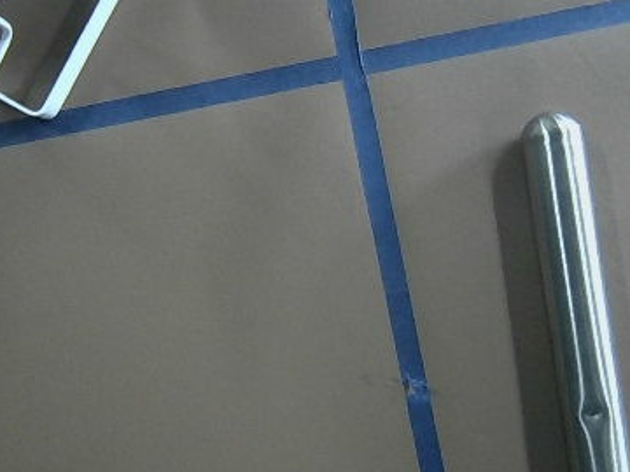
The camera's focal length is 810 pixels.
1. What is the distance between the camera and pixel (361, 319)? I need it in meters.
Around 0.332 m.
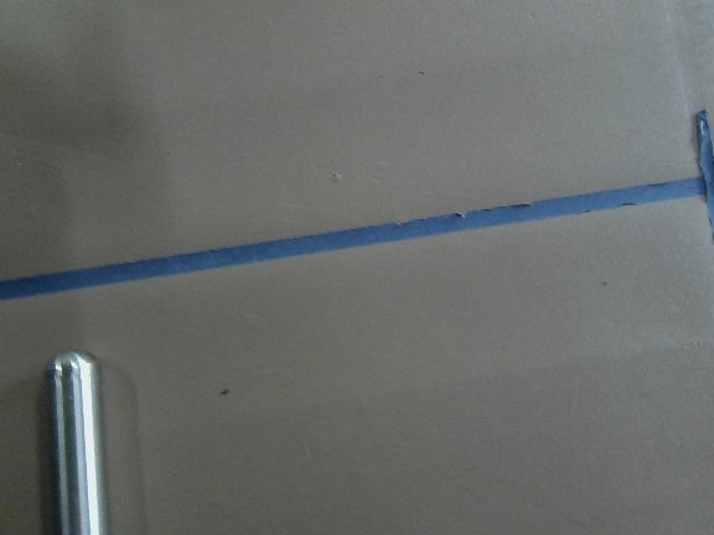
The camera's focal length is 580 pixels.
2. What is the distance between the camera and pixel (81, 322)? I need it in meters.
Around 0.286 m.
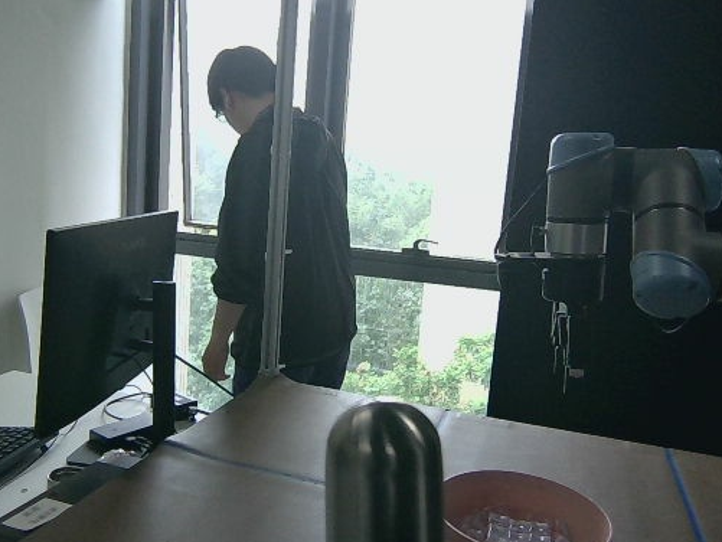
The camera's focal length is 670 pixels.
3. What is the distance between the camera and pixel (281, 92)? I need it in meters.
Around 1.320 m.
